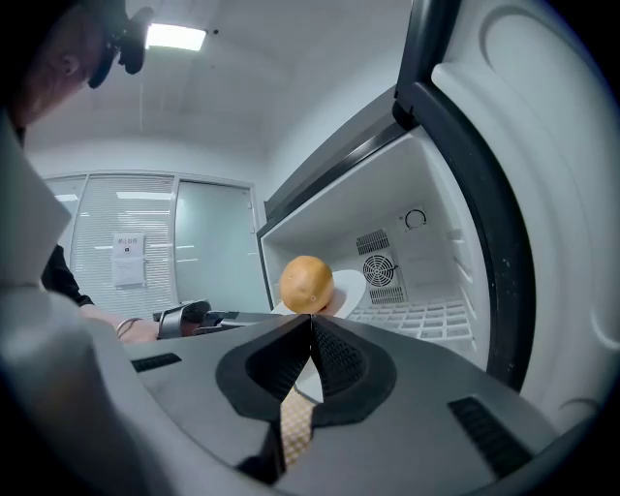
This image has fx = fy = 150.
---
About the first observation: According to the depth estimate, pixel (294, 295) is 153 mm from the camera.
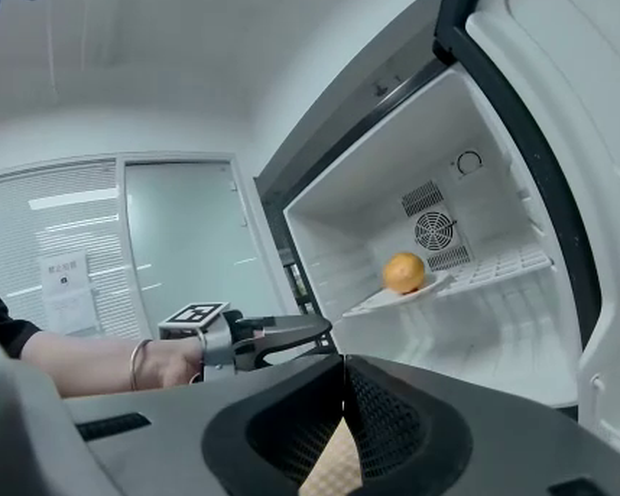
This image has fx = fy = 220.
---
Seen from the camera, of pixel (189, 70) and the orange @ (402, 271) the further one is pixel (189, 70).
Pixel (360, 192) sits 440 mm from the camera.
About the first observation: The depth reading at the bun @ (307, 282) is 153 mm.
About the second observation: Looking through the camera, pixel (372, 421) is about 74 mm away.
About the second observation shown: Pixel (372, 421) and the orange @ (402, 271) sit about 276 mm from each other.
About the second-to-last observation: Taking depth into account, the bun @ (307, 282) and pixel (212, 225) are 1733 mm apart.
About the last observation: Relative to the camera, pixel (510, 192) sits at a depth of 286 mm.
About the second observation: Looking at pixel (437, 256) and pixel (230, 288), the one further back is pixel (230, 288).
